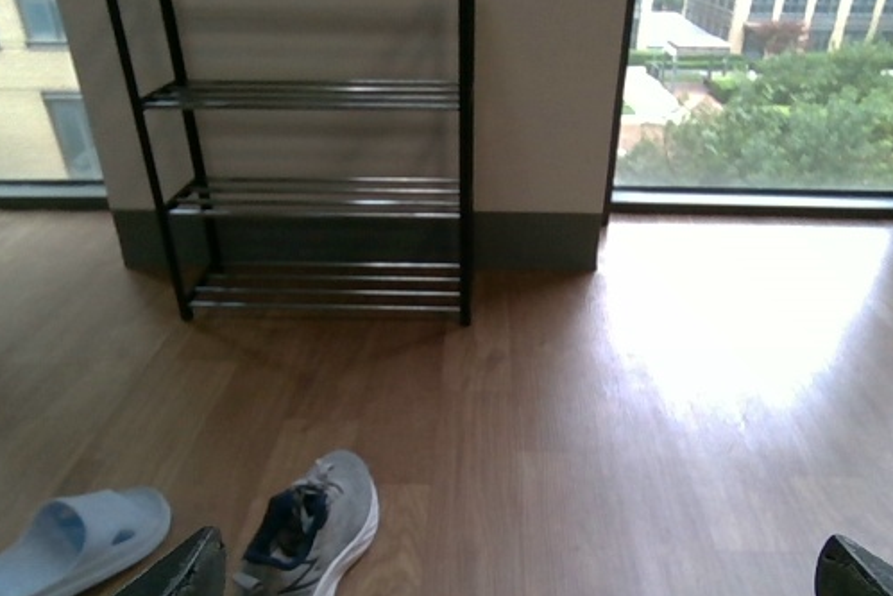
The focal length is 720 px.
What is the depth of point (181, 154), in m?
1.262
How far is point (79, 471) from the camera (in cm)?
85.9
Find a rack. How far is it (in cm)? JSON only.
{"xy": [410, 285], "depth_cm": 129.9}
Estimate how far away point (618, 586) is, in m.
0.726
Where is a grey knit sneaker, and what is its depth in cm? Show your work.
Location: (317, 527)
Edges: (257, 533), (339, 577)
Size in the image = sqrt((339 - 257)^2 + (577 - 533)^2) = 93 px
Actual size: about 8.5 cm
Distance = focal length * actual size / size in the image = 720 * 8.5 / 93 = 65.8 cm
